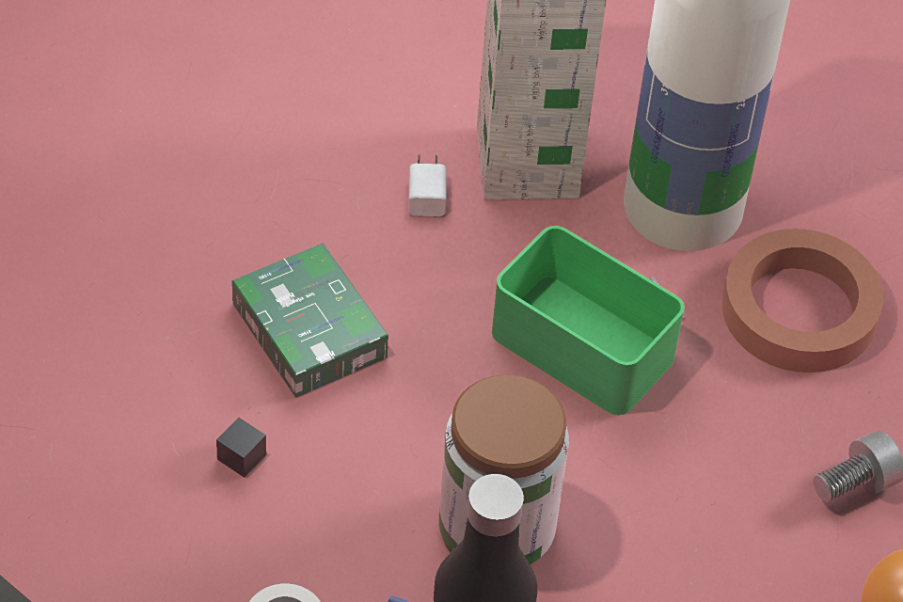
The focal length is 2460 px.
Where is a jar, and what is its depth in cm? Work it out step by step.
Pixel: (511, 446)
Edge pixels: (444, 457), (563, 475)
Apparent size = √((563 - 444)² + (475 - 457)²) = 120 px
True size ≈ 7.5 cm
Depth = focal length × true size / apparent size = 2460 × 7.5 / 120 = 153.8 cm
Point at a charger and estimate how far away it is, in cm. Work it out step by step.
Pixel: (427, 189)
Edge pixels: (427, 164), (427, 215)
Apparent size = 215 - 164 = 51 px
True size ≈ 3.8 cm
Depth = focal length × true size / apparent size = 2460 × 3.8 / 51 = 183.3 cm
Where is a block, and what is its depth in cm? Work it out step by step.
Pixel: (241, 447)
Edge pixels: (224, 464), (258, 430)
Apparent size = √((258 - 224)² + (464 - 430)²) = 48 px
True size ≈ 3.2 cm
Depth = focal length × true size / apparent size = 2460 × 3.2 / 48 = 164.0 cm
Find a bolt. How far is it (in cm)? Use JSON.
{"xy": [863, 467], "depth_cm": 162.2}
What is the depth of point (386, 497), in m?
1.62
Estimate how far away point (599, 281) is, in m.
1.71
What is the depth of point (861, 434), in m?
1.67
